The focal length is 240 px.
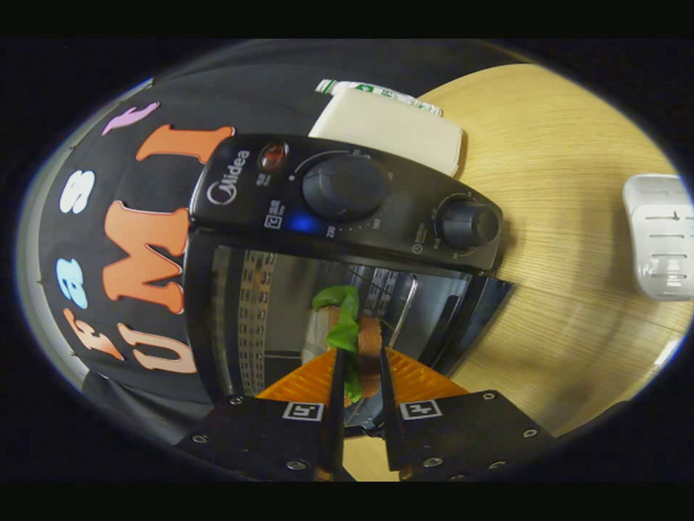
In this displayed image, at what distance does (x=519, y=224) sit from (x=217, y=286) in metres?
0.201

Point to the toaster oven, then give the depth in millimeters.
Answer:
[338, 239], 113 millimeters

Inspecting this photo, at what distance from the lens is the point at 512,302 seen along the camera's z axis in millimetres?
133

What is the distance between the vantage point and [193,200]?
9.3 centimetres

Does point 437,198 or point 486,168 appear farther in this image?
point 486,168

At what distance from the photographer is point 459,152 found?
0.203 metres

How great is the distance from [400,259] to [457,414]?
0.092 m

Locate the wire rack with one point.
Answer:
(390, 290)

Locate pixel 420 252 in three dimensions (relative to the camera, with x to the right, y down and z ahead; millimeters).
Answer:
(40, -5, 124)

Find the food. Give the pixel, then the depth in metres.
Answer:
(353, 336), 0.140 metres

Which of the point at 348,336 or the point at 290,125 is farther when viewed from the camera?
the point at 290,125

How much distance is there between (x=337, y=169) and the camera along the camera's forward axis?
101 millimetres

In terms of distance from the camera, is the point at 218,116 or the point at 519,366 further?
the point at 218,116

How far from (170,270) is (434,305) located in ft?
1.856

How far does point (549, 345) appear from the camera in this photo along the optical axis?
0.318ft

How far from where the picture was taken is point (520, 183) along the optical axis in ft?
0.448

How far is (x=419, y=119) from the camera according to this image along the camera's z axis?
0.633 ft

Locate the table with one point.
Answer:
(571, 239)

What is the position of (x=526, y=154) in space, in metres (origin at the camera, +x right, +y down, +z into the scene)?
(0.140, -0.100, 0.128)

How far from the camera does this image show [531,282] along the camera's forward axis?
0.398 feet

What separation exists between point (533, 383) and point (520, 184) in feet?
0.542
